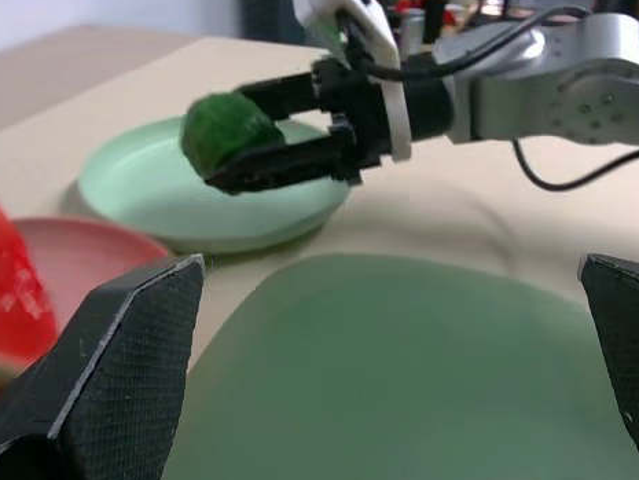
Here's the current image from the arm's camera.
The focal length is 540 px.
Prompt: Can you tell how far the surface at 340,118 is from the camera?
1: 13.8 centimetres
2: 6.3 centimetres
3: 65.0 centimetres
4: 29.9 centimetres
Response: 4

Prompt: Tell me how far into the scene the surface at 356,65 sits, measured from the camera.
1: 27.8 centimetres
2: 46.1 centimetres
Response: 1

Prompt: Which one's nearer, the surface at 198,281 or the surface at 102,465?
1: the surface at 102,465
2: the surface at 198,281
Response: 1

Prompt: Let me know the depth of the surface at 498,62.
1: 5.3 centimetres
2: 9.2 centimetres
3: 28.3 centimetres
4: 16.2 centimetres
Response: 3

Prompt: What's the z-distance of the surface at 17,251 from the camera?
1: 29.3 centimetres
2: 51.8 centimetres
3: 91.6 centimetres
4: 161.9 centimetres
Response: 1

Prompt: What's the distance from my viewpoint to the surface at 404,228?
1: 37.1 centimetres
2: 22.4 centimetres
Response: 1

